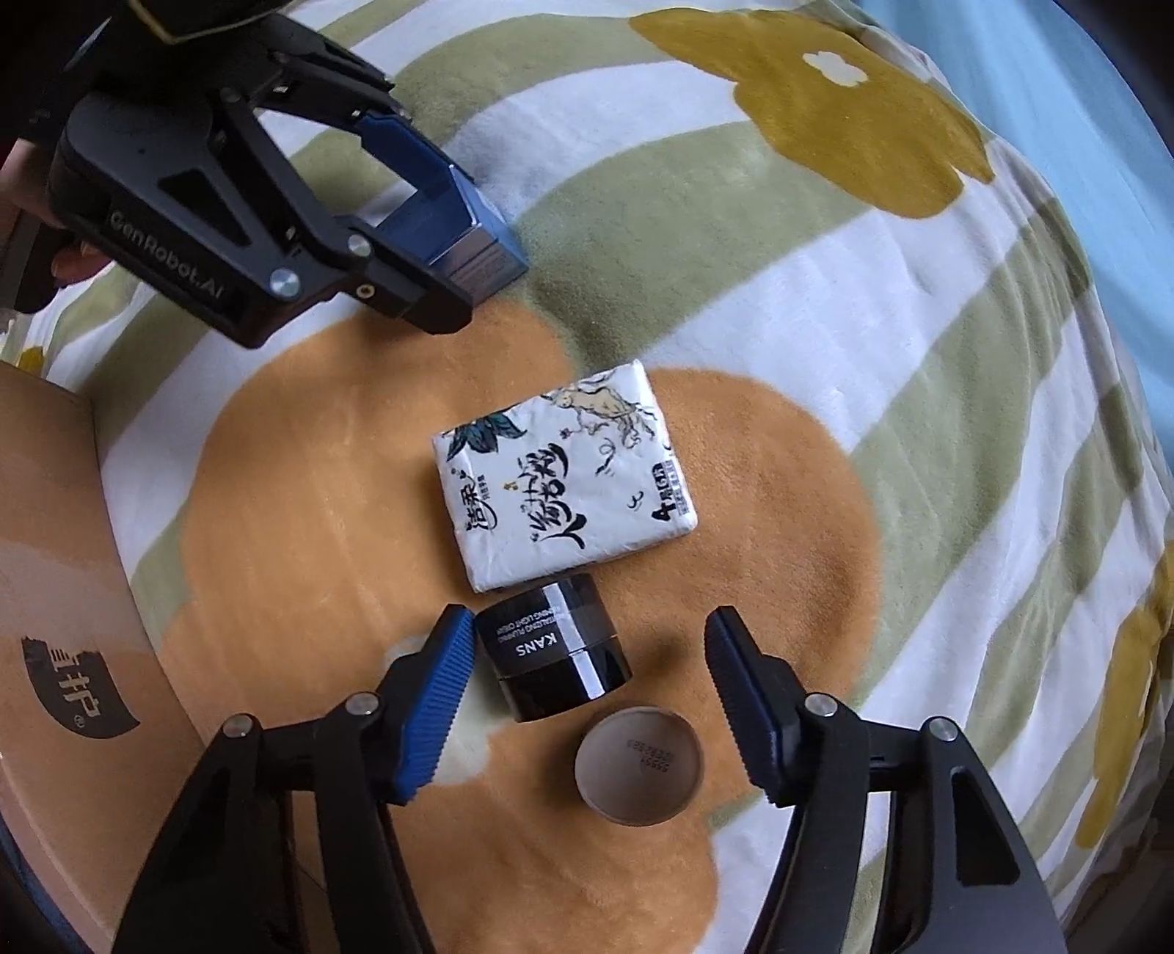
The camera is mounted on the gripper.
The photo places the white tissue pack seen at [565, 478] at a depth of 112 mm.
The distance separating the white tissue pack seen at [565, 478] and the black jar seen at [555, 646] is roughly 42 mm.
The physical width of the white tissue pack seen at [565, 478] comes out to 61 mm.
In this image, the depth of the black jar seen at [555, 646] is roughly 104 mm.
